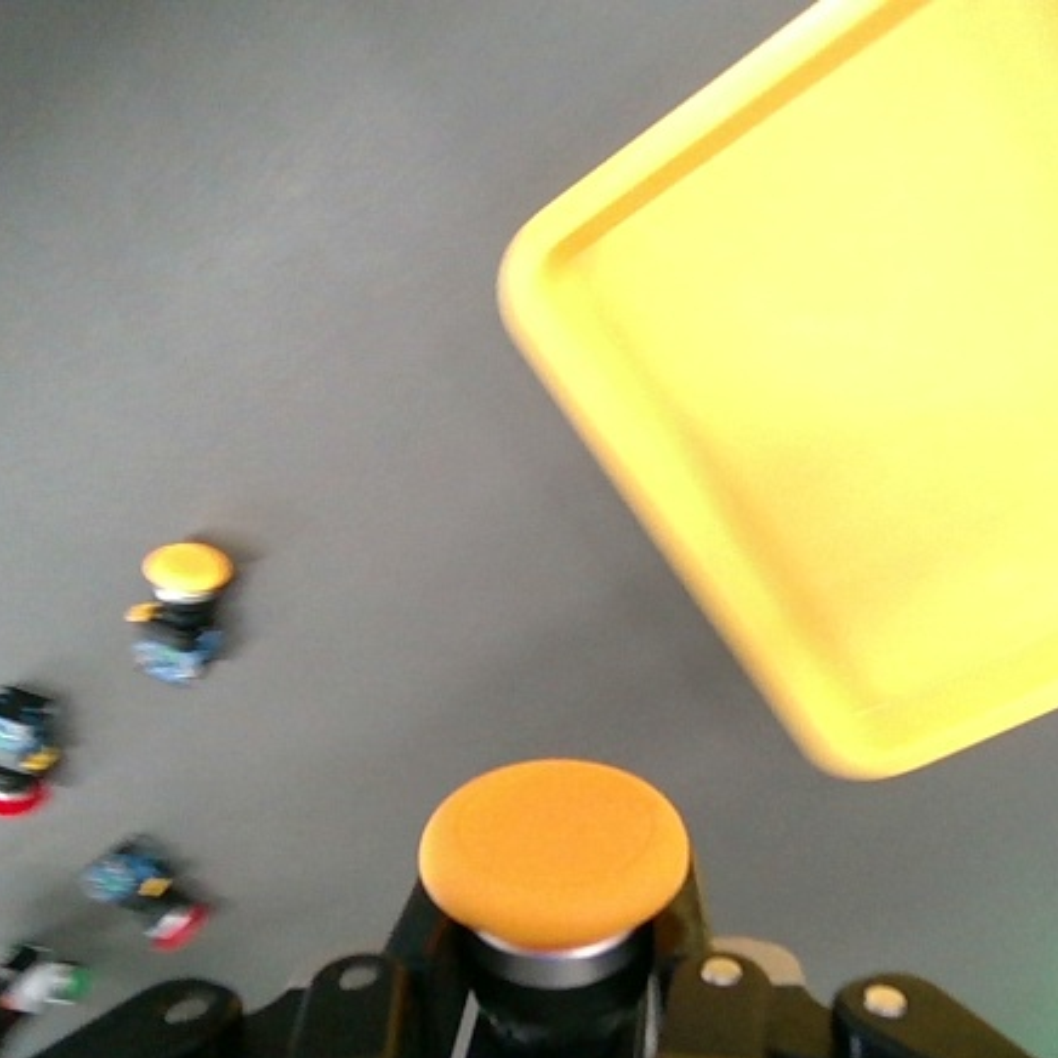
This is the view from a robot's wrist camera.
Operator: What's the camera's distance to the yellow tray?
A) 9.0 centimeters
B) 4.2 centimeters
C) 41.6 centimeters
D) 19.4 centimeters
Robot: C
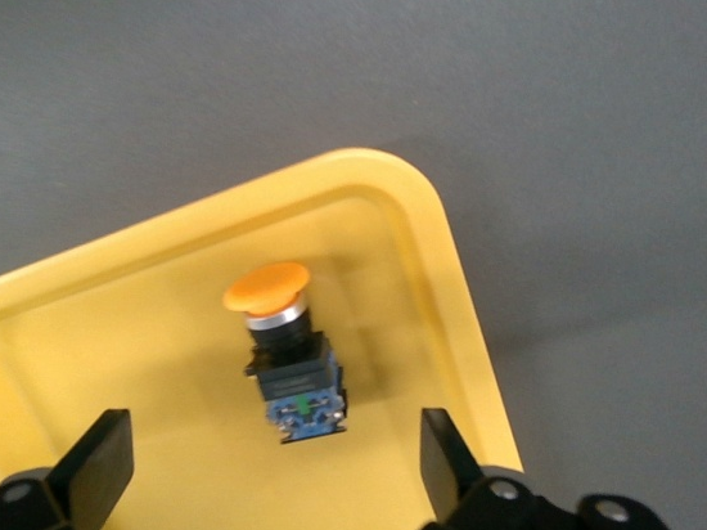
Operator: What's the camera's distance to the yellow-orange cap?
A) 21.7 centimeters
B) 44.4 centimeters
C) 63.6 centimeters
D) 31.0 centimeters
Robot: A
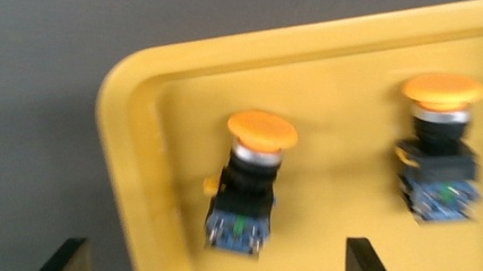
Operator: What's the camera's distance to the yellow-orange cap located at <261, 131>?
A) 92.9 centimeters
B) 37.0 centimeters
C) 58.6 centimeters
D) 23.4 centimeters
Robot: D
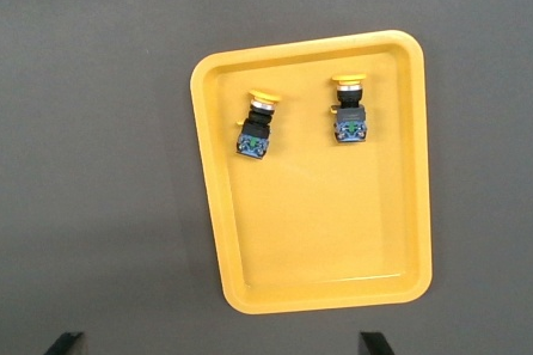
Operator: What's the camera's distance to the yellow tray?
A) 59.6 centimeters
B) 30.3 centimeters
Robot: A
